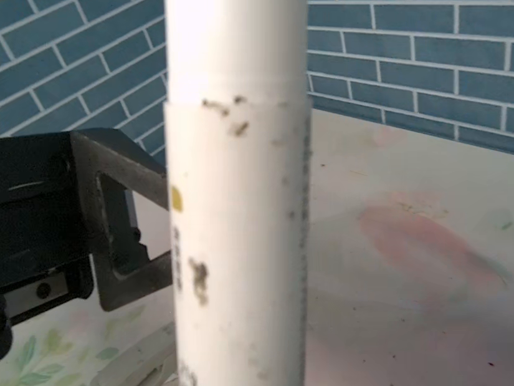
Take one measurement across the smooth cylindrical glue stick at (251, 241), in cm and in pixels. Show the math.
Physical span ≈ 2.2 cm
Endpoints: (172, 241), (305, 241)
Span in pixels = 305 - 172 = 133 px
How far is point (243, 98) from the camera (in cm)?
6.2
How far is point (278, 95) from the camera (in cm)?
6.3
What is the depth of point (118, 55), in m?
0.734
